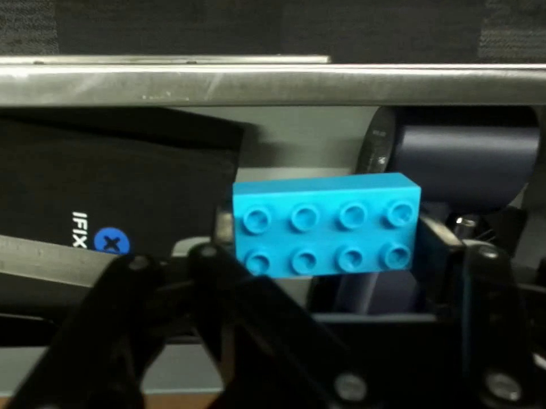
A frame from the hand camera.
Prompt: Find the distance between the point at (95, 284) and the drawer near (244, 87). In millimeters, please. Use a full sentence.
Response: The segment joining the point at (95, 284) and the drawer near (244, 87) has a length of 104 millimeters.

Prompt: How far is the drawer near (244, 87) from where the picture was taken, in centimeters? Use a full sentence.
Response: In camera coordinates, the drawer near (244, 87) has a depth of 17.4 centimeters.

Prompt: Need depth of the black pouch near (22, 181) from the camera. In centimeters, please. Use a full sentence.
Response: From the viewpoint of this photo, the black pouch near (22, 181) is 23.3 centimeters away.

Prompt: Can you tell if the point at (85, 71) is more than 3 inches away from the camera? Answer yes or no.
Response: yes

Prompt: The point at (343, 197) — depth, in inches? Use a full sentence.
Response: From the lens, the point at (343, 197) is about 5.9 inches away.

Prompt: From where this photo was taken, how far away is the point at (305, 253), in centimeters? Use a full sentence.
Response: The distance from the camera to the point at (305, 253) is 15.1 centimeters.

